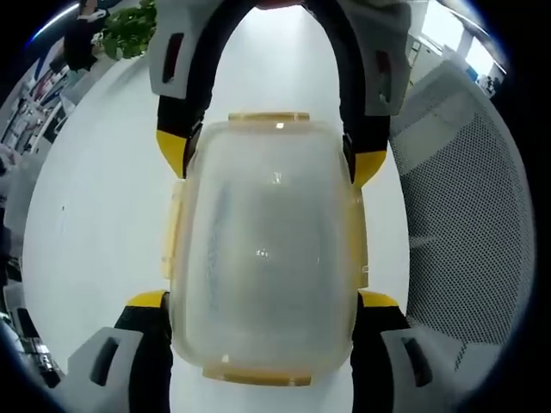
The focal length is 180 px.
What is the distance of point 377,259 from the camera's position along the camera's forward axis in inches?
6.10

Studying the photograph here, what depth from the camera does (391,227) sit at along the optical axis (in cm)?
16.5

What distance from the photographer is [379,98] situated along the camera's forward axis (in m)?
0.069

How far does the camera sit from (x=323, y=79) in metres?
0.251

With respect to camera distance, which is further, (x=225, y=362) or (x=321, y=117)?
(x=321, y=117)

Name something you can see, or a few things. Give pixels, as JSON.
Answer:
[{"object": "white table", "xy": [95, 198]}, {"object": "green plant", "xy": [129, 30]}, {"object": "grey mesh office chair", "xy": [465, 206]}, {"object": "clear plastic food container", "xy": [263, 249]}]

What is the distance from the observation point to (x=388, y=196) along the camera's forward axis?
0.176 meters

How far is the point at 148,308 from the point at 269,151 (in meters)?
0.158

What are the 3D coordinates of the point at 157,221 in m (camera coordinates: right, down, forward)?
(-0.127, 0.014, 0.175)

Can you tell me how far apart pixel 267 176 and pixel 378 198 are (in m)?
0.124

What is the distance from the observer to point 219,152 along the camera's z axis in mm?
168

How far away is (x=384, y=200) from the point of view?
17.5 cm

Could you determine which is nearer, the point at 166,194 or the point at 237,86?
the point at 166,194

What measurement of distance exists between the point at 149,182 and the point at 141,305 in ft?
0.563

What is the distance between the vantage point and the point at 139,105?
26.2 centimetres

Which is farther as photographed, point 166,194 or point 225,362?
point 166,194

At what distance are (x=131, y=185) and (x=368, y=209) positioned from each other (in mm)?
295

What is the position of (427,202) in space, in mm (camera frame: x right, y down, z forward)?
(205, -8, 172)
